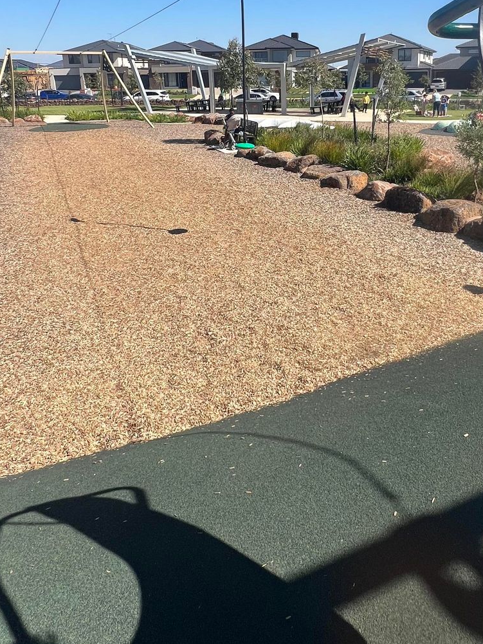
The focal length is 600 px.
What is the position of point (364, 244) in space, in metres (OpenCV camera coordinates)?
(1.49, -0.96, 7.12)

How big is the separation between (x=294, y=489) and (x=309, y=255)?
4.13 m

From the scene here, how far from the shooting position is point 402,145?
37.4 ft

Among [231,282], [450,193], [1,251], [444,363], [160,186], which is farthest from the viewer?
[160,186]

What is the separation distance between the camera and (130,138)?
65.3 feet

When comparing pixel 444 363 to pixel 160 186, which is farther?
pixel 160 186

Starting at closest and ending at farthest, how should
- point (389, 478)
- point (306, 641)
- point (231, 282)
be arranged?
point (306, 641), point (389, 478), point (231, 282)

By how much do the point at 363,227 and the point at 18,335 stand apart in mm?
4590

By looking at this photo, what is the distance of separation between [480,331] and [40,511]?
11.0 ft

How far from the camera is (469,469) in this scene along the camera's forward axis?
9.89 ft

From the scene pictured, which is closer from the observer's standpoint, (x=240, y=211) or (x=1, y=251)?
(x=1, y=251)

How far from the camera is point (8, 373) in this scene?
445 cm

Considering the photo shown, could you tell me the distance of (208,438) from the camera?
3550 millimetres

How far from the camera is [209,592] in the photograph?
2484 millimetres

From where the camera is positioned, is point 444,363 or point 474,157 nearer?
point 444,363

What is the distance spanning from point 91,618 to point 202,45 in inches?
2992

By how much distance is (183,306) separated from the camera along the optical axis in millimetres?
5505

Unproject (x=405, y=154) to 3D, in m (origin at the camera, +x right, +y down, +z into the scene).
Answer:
(3.06, -3.13, 10.67)

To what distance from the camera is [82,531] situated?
9.38 ft

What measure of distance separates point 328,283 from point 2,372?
2960 mm

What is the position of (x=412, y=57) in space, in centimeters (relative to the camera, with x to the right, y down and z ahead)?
(1982, -3065, 6430)

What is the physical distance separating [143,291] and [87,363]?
4.94 feet

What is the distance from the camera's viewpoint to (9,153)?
1682 centimetres
